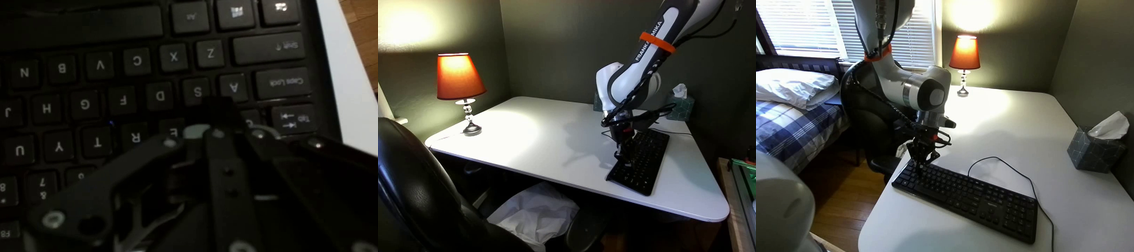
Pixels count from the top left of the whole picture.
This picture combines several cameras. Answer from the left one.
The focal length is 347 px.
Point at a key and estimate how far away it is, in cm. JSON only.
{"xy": [232, 87], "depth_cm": 17.6}
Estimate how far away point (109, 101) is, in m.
0.173
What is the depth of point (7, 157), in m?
0.170
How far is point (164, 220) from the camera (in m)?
0.118
